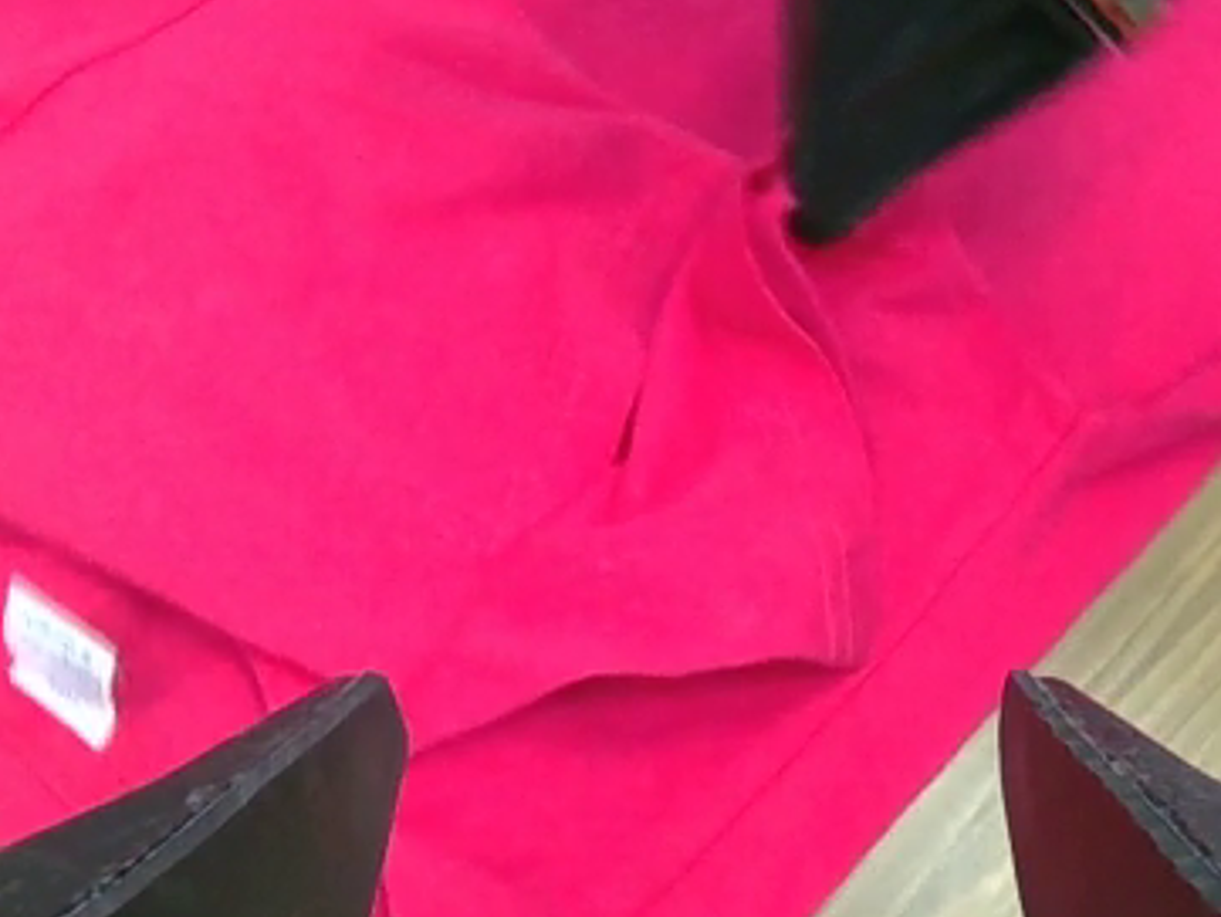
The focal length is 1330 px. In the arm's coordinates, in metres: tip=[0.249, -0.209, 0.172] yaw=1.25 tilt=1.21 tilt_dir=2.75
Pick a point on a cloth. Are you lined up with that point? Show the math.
Cloth: pixel (262, 255)
Spot straight below the gripper: (589, 838)
Offset right in the picture ≈ -0.081 m
Offset up in the picture ≈ 0.131 m
Picture right, in the arm's axes = (cos(yaw), sin(yaw)) = (cos(1.25), sin(1.25)) = (0.315, 0.949)
Picture up, in the arm's axes = (-sin(yaw), cos(yaw)) = (-0.949, 0.315)
Move = offset right × picture right + offset up × picture up = -0.081 × (0.315, 0.949) + 0.131 × (-0.949, 0.315) = (-0.150, -0.036) m
New position = tip + move = (0.249, -0.209) + (-0.150, -0.036) = (0.099, -0.245) m
Distance to move = √((-0.150)² + (-0.036)²) = 0.154 m
Lined up (within 0.02 m)? 0.154 ≥ 0.02, so no
